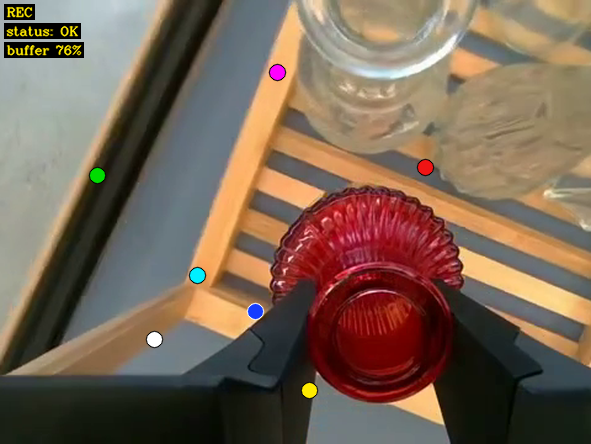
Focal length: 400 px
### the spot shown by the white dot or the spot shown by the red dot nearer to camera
The spot shown by the white dot

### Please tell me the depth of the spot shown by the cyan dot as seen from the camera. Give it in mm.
Approximately 243 mm

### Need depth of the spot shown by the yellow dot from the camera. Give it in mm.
Approximately 82 mm

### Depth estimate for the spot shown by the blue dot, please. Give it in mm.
Approximately 231 mm

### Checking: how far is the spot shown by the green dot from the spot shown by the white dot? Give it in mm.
Approximately 126 mm

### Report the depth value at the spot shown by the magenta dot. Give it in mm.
Approximately 231 mm

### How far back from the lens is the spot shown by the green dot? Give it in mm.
Approximately 259 mm

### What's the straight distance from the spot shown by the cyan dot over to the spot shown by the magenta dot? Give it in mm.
Approximately 127 mm

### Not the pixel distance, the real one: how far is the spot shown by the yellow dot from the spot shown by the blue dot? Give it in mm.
Approximately 152 mm

